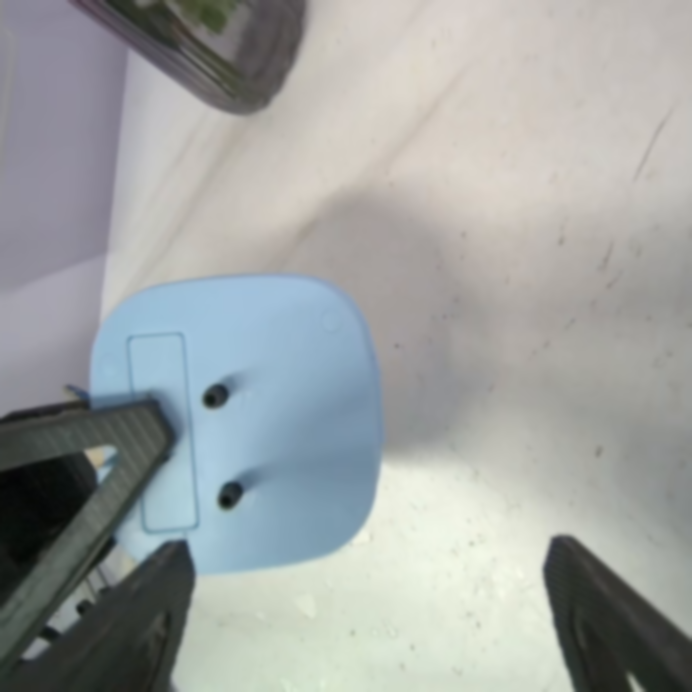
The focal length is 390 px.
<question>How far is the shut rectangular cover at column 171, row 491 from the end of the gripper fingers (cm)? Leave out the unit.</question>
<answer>6.5</answer>
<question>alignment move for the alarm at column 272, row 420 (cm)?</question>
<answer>left 2.9; up 1.4</answer>
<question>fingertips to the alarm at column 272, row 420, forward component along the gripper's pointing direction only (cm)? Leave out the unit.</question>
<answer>3.3</answer>
